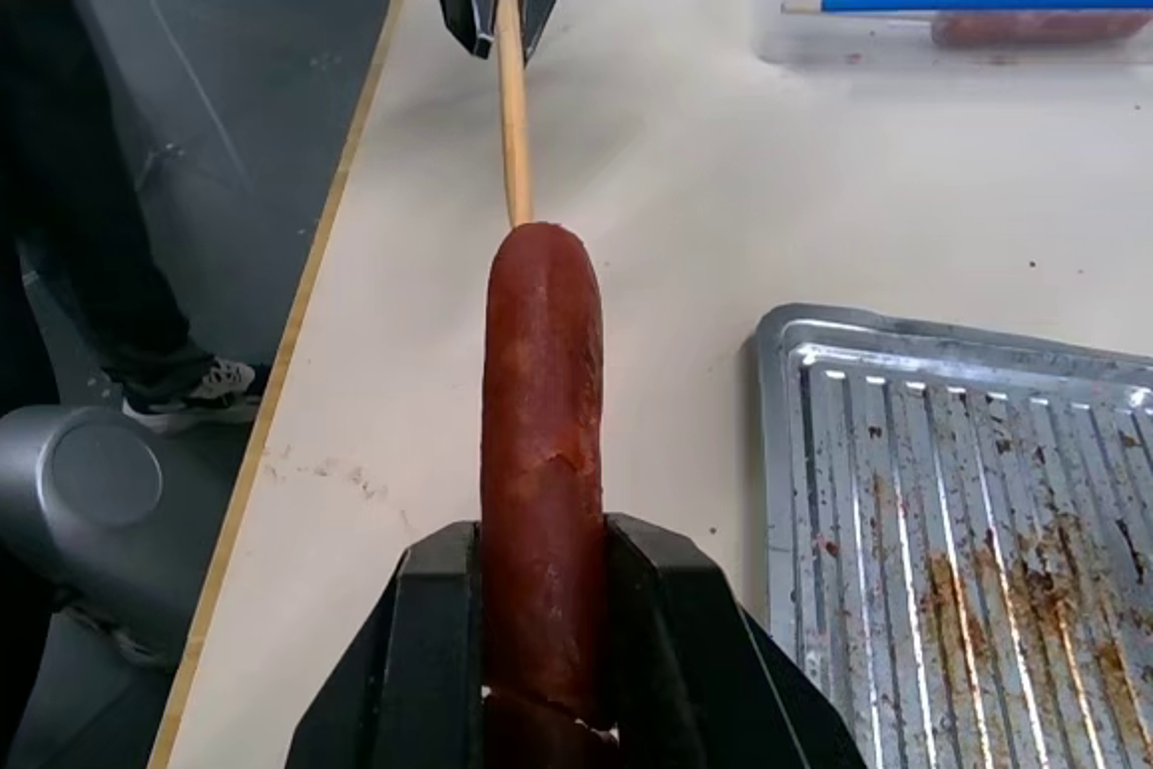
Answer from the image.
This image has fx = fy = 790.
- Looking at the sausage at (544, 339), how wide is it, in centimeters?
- I'd estimate 1.4 cm.
